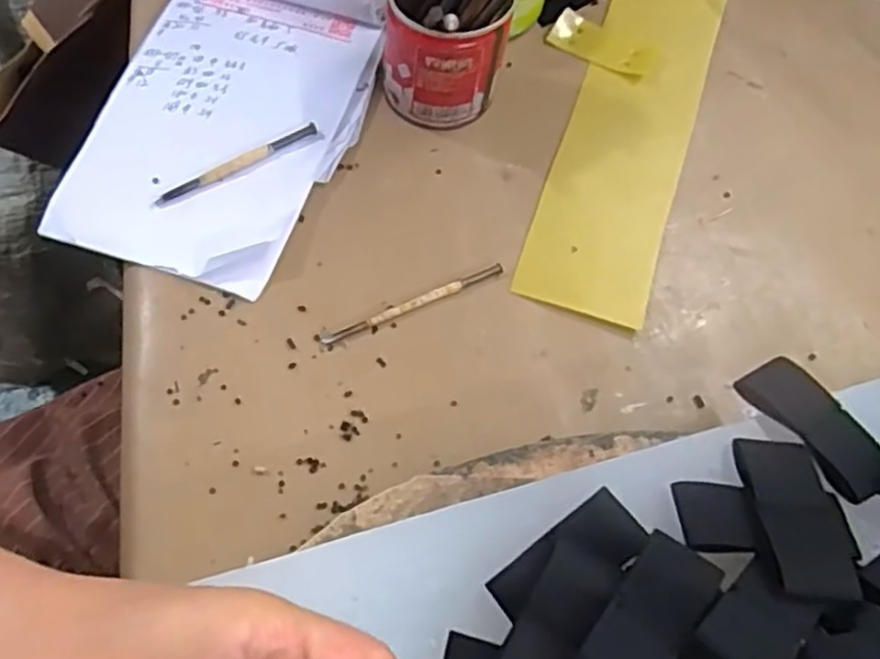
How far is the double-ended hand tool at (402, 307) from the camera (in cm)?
36.1
